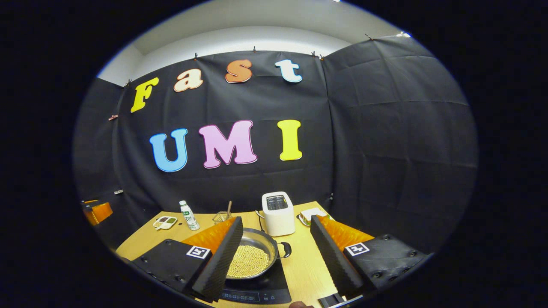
Prompt: what depth is the upright white bottle seen at (189,215) at
(1) 0.561 meters
(2) 0.321 meters
(3) 0.183 meters
Response: (1) 0.561 meters

Prompt: Tell me the distance from the camera to the pot seen at (253,257).
(1) 1.592 meters
(2) 0.344 meters
(3) 0.740 meters
(4) 0.160 meters
Response: (2) 0.344 meters

Prompt: Which would the camera see as farther away: the spot at pixel (290,196) or the toaster seen at (278,213)?
(1) the spot at pixel (290,196)
(2) the toaster seen at (278,213)
Response: (1) the spot at pixel (290,196)

Prompt: Depth reading at the spot at pixel (228,70)?
(1) 1.308 meters
(2) 0.841 meters
Response: (2) 0.841 meters

Prompt: What's the depth of the spot at pixel (187,152) in this frame?
(1) 1.221 meters
(2) 1.800 meters
(3) 0.828 meters
Response: (3) 0.828 meters

